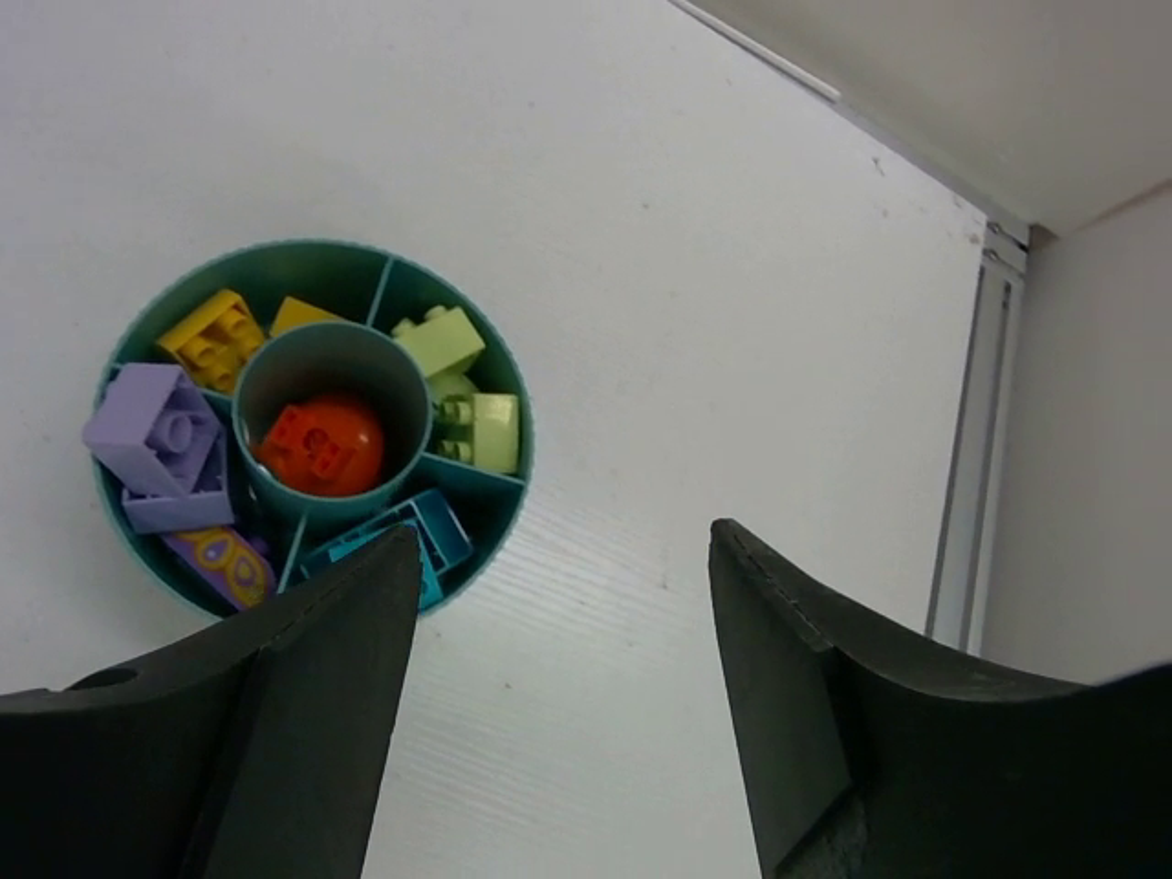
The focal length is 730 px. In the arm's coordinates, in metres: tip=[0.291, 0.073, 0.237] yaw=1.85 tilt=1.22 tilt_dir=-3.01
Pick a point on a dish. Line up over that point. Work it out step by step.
Dish: at (275, 251)
Going straight down, the gripper lands at: (453, 602)
Error right in the image ≈ -0.073 m
Error up in the image ≈ 0.125 m
Image right, in the arm's axes = (cos(yaw), sin(yaw)) = (cos(1.85), sin(1.85)) = (-0.276, 0.961)
Image up, in the arm's axes = (-sin(yaw), cos(yaw)) = (-0.961, -0.276)
Move = error right * image right + error up * image up = -0.073 * (-0.276, 0.961) + 0.125 * (-0.961, -0.276) = (-0.100, -0.105) m
Goal = tip + move = (0.291, 0.073) + (-0.100, -0.105) = (0.191, -0.032) m
Length of the move = sqrt((-0.100)^2 + (-0.105)^2) = 0.145 m
Lined up already (within 0.02 m)? 0.145 >= 0.02, so no
